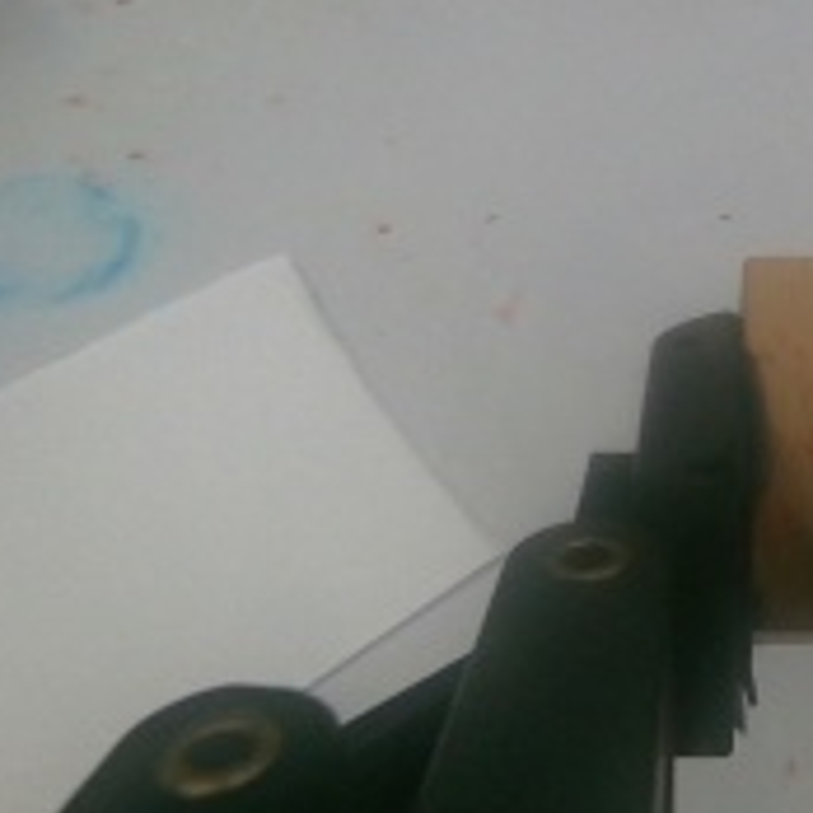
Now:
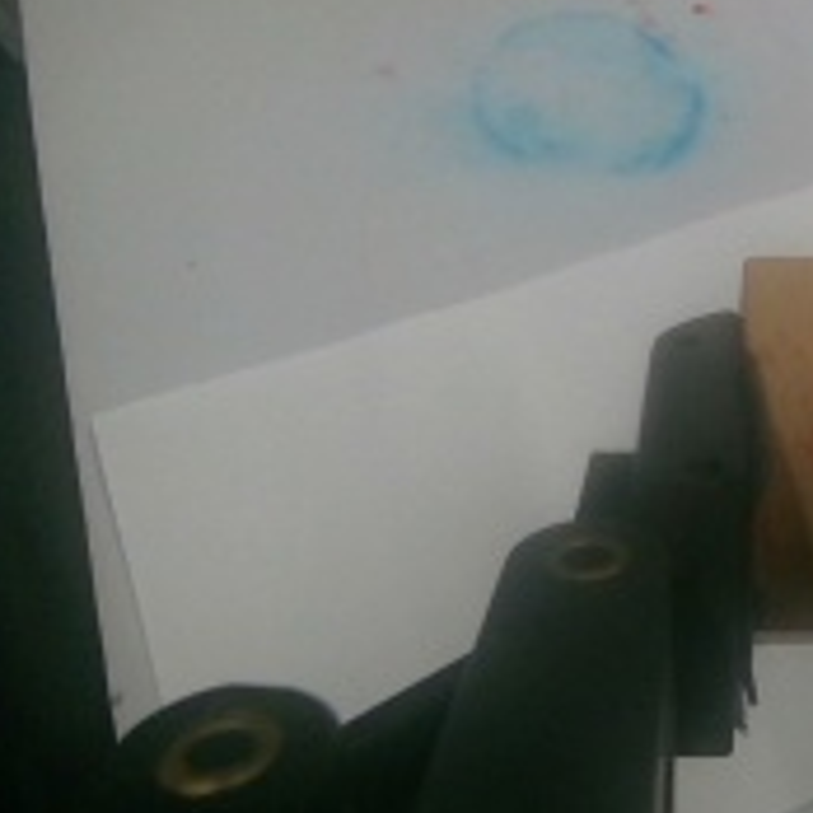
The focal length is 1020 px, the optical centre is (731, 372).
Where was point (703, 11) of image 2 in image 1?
[139, 157]
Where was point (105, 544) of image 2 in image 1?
out of view
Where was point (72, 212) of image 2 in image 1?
out of view
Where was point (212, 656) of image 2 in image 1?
out of view
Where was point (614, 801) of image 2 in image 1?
on the gripper
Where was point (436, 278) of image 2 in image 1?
out of view
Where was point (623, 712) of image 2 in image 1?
on the gripper
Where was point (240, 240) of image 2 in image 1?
out of view
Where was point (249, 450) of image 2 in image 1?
out of view
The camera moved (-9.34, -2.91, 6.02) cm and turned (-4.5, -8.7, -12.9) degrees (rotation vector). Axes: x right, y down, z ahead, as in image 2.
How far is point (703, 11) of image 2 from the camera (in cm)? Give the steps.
Same point in image 1: (139, 157)
Lens distortion: small
With the camera's turn undone = (139, 157) rotated by (4.5, 8.7, 12.9) degrees = (385, -15)
Shift in x = 385 - 703 = -318 px
Pixels from centre = 385 - 731 = -346 px
Depth = (focal length * move right - pixels from centre * move ahead) / shift = (1020 * (-9.34) - (-346) * 6.02) / (-318) = (-9526.8 - (-2082.92)) / (-318) = -7443.88 / (-318) = 23.4 cm
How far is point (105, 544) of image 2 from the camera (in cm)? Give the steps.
Same point in image 1: out of view, so can't triangulate
Estimated depth ~ 16.0 cm
